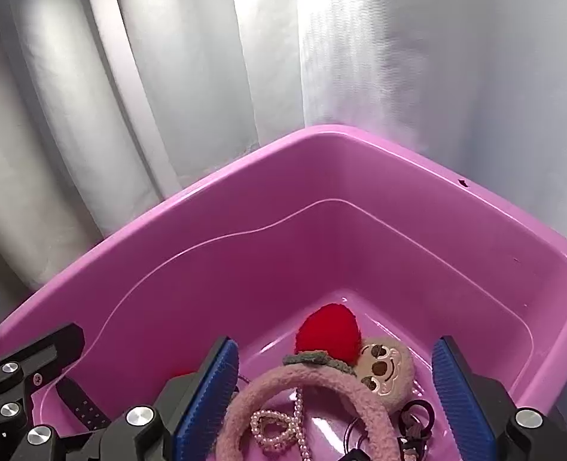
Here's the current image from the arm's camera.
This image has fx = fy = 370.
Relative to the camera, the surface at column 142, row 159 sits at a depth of 483 millimeters.
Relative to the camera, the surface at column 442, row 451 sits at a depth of 243 millimeters.
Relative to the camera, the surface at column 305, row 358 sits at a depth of 273 millimeters.
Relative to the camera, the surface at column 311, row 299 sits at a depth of 378 millimeters.
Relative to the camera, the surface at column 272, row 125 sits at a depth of 417 millimeters.
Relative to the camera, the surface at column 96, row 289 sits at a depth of 241 millimeters.
